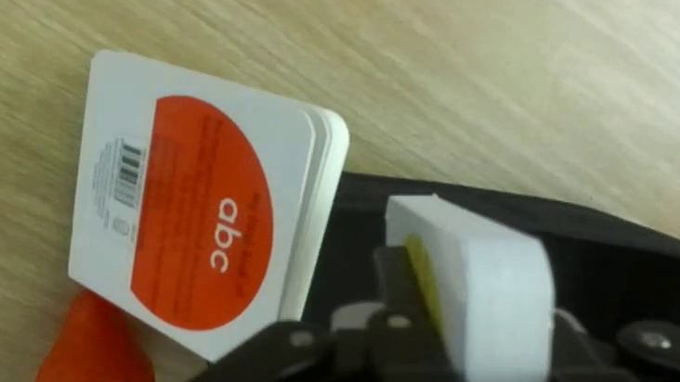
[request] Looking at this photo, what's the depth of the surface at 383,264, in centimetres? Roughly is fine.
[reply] Its depth is about 16 centimetres.
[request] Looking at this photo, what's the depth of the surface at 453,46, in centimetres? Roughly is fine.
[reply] Its depth is about 29 centimetres.
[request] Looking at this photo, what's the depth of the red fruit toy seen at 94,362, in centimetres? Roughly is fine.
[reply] Its depth is about 24 centimetres.
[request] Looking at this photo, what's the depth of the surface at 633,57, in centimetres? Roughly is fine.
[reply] Its depth is about 31 centimetres.
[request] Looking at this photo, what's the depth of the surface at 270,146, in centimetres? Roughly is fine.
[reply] Its depth is about 19 centimetres.
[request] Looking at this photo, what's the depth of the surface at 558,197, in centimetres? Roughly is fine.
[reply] Its depth is about 31 centimetres.
